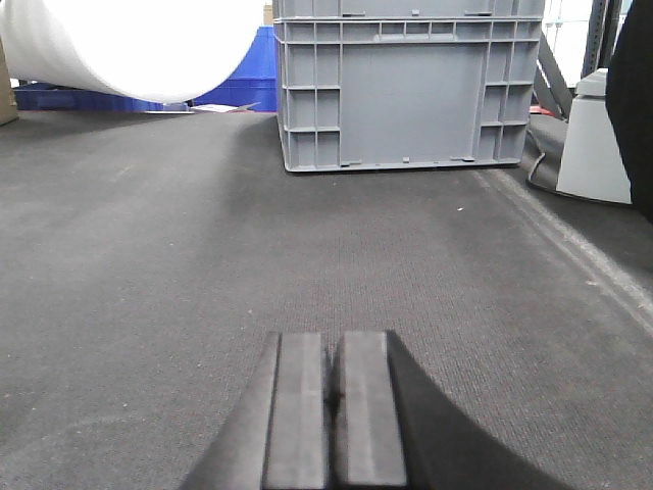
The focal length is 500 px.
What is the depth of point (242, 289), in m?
0.469
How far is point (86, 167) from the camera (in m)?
0.846
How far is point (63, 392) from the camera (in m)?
0.341
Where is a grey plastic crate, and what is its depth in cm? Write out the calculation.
Location: (380, 94)
Endpoints: (279, 96), (532, 91)
Apparent size = sqrt((532 - 279)**2 + (96 - 91)**2) = 253 px
Actual size ~ 39.0 cm
Depth = focal length * actual size / apparent size = 500 * 39.0 / 253 = 77.1 cm
